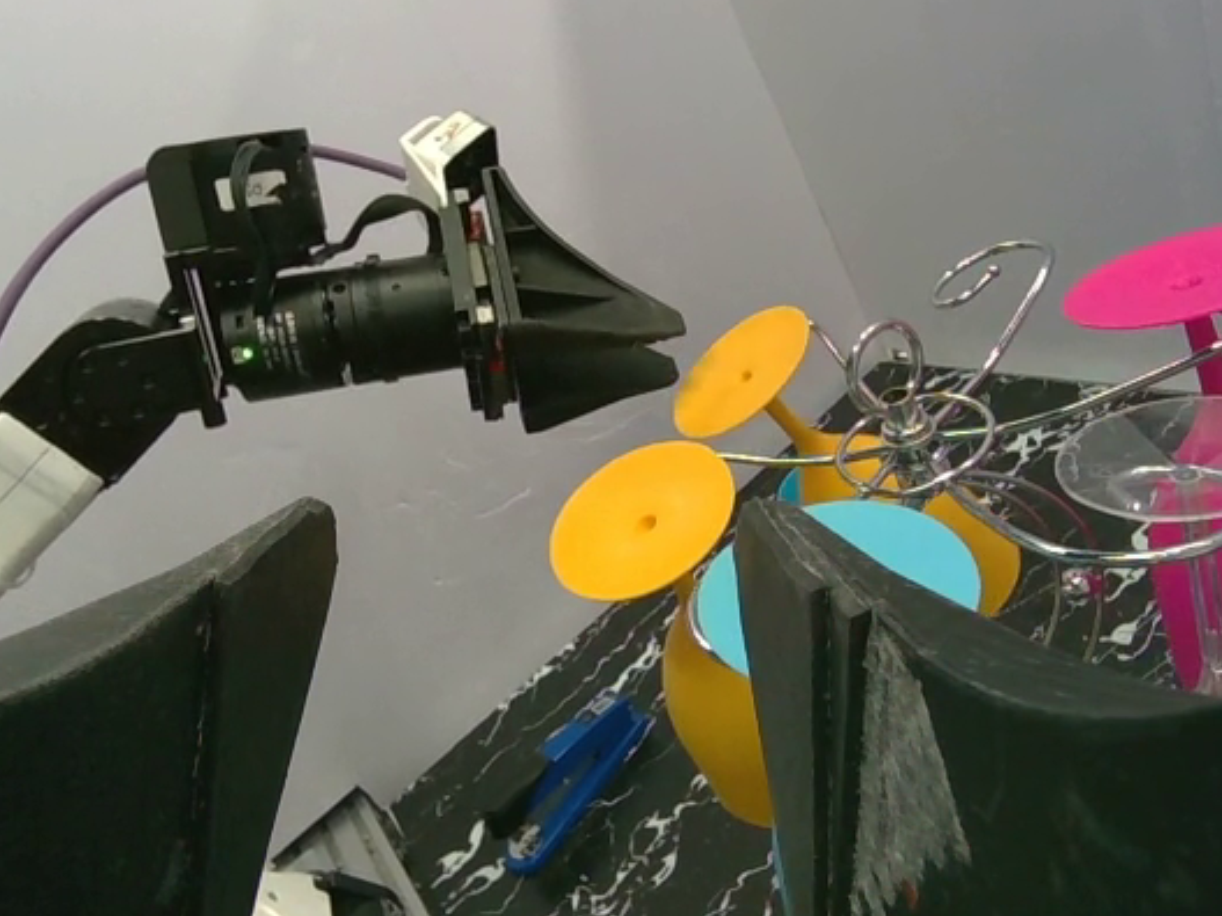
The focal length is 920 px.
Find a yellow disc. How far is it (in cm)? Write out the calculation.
Location: (652, 513)
Edge pixels: (553, 567), (731, 478)
Apparent size = √((731 - 553)² + (567 - 478)²) = 199 px
Actual size ≈ 7.4 cm
Depth = focal length · actual size / apparent size = 920 · 7.4 / 199 = 34.2 cm
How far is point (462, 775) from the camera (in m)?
0.803
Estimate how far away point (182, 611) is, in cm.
9.3
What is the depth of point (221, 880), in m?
0.099
